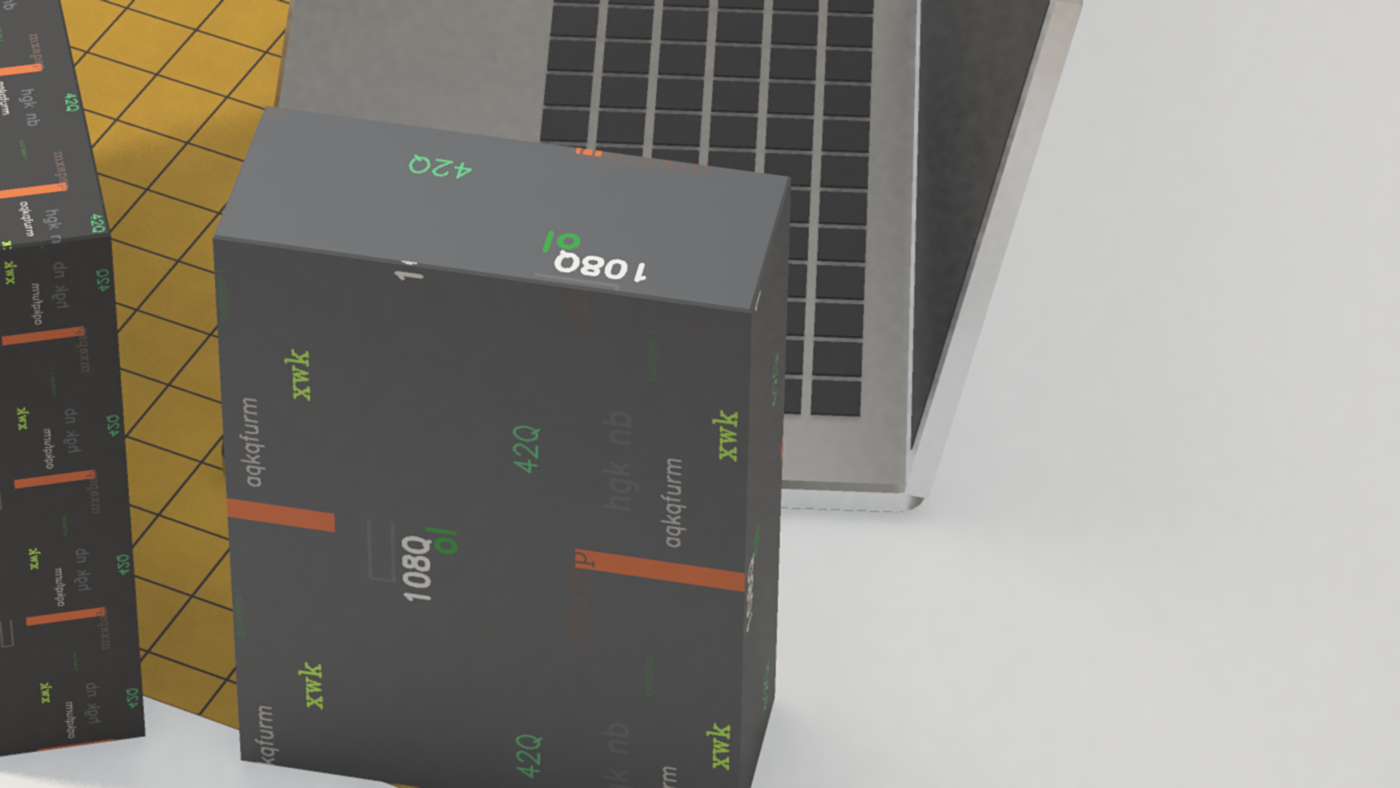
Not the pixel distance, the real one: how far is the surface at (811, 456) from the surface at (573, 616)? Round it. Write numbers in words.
Eighteen centimetres

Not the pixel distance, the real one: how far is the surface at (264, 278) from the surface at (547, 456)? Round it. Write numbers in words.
Ten centimetres

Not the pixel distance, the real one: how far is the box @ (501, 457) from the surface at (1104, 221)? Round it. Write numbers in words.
Thirty-seven centimetres

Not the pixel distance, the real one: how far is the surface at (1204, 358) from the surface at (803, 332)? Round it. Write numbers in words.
Thirteen centimetres

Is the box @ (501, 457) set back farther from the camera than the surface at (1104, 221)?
Nope

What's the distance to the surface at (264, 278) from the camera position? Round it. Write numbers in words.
One hundred sixty-five centimetres

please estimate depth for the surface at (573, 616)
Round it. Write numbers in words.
One hundred seventy-two centimetres

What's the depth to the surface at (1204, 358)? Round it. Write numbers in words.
One hundred ninety-three centimetres

